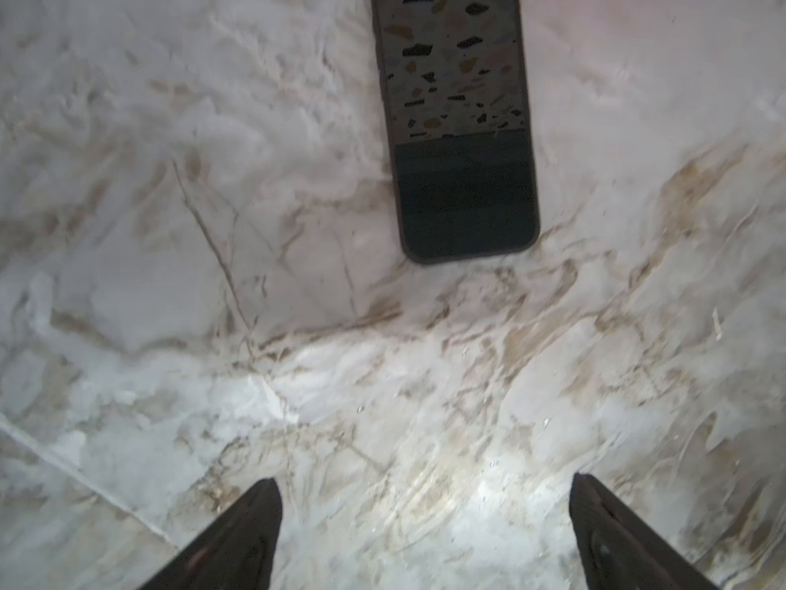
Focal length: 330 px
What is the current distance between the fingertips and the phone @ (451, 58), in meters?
0.189 meters.

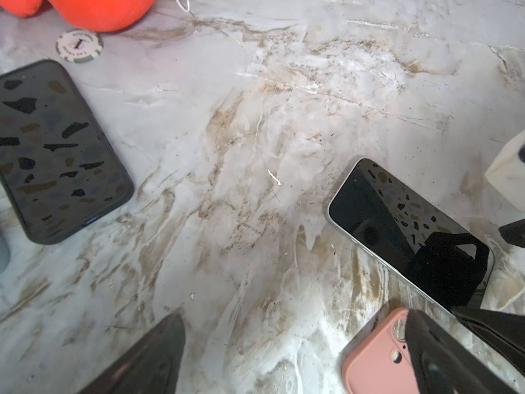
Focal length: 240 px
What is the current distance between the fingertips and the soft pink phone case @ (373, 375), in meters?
0.126 meters.

